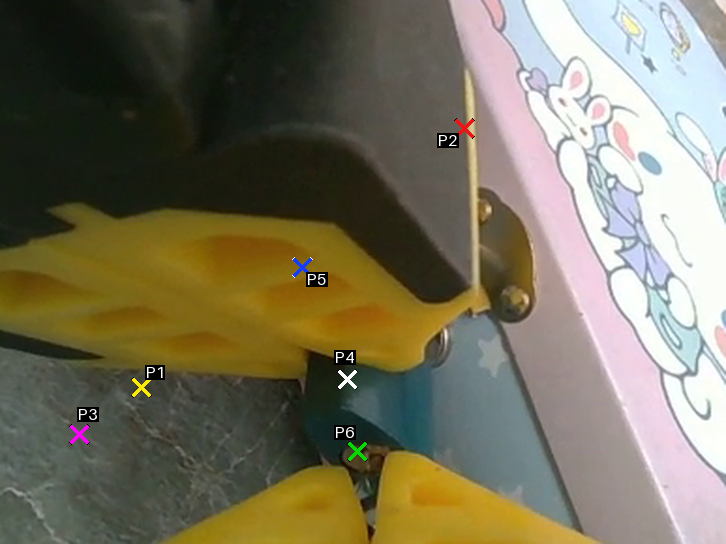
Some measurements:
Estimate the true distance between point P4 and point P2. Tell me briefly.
Measured in 3D, the distance from point P4 to point P2 is 4 centimetres.
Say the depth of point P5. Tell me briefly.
The distance from the camera to point P5 is 6 centimetres.
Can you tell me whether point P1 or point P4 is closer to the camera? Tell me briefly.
Out of point P1 and point P4, closest to the camera is point P4.
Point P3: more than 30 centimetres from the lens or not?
no
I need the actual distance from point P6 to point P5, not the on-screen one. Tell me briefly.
The distance separating point P6 and point P5 is roughly 5 centimetres.
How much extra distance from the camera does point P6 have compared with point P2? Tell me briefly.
The depth of point P6 exceeds that of point P2 by 3 centimetres.
